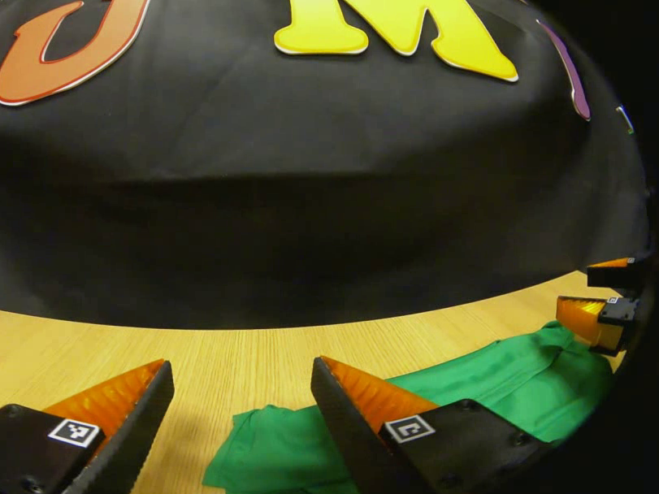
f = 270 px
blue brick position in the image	blue brick not found
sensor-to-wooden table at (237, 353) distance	184 mm
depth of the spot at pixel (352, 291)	257 mm
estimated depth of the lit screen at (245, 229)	lit screen not found
